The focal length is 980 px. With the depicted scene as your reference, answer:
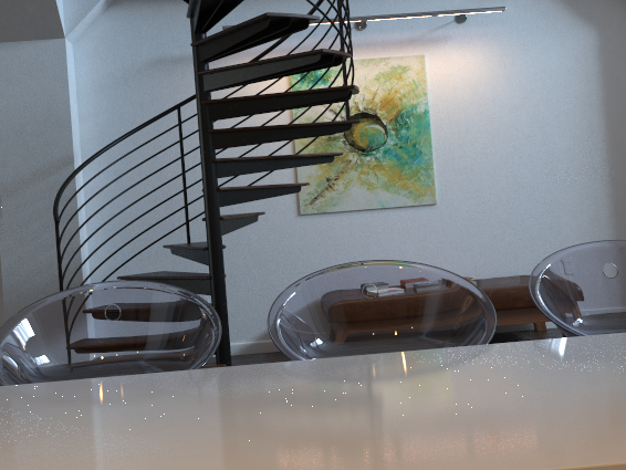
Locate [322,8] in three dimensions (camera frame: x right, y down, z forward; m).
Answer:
(0.08, -1.81, 7.74)

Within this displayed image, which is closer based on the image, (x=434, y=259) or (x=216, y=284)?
(x=216, y=284)

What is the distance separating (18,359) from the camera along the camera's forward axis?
2302 mm

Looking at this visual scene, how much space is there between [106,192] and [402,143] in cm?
237

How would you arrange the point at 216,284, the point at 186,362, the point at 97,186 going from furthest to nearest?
the point at 97,186
the point at 216,284
the point at 186,362

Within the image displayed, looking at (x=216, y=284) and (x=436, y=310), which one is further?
(x=216, y=284)

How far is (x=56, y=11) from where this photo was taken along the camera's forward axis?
7162 millimetres

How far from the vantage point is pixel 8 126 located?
24.1ft

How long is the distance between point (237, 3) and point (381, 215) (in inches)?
105

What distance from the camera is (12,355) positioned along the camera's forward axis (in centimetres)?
229

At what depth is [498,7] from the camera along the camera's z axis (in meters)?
7.54

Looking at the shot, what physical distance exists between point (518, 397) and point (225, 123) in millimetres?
6398

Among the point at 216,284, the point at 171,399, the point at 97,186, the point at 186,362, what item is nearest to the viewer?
the point at 171,399

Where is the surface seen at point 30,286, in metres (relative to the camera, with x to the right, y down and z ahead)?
(-2.13, 0.39, 7.40)

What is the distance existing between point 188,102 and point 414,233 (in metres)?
2.08

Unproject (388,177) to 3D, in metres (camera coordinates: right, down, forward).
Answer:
(0.60, -0.46, 7.80)

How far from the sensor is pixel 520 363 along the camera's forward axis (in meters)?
1.80

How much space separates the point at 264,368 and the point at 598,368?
638 millimetres

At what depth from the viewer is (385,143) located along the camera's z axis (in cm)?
779

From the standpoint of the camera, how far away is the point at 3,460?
1371 mm

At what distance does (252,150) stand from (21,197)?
1.80 metres

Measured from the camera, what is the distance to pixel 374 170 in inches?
307

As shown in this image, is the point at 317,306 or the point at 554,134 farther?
the point at 554,134
